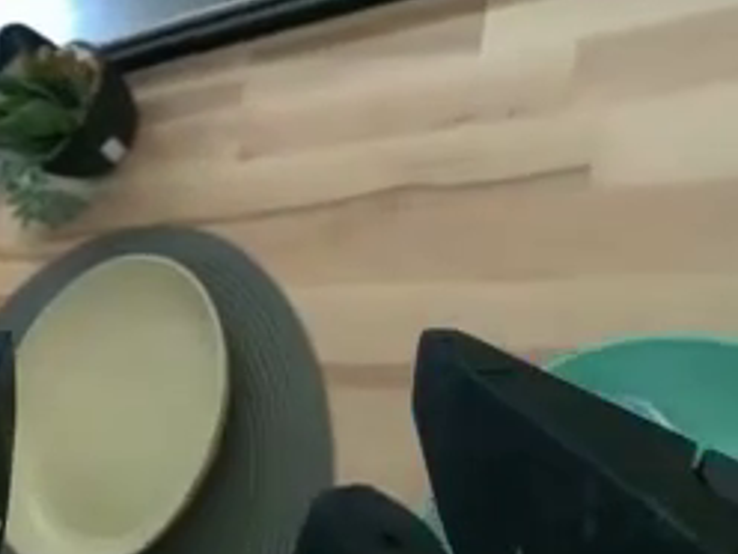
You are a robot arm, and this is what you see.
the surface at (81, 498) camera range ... 57.1cm
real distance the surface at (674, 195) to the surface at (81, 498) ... 36.3cm
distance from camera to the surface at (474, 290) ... 50.0cm
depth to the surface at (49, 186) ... 67.3cm
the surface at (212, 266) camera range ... 59.7cm
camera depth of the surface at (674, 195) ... 46.6cm
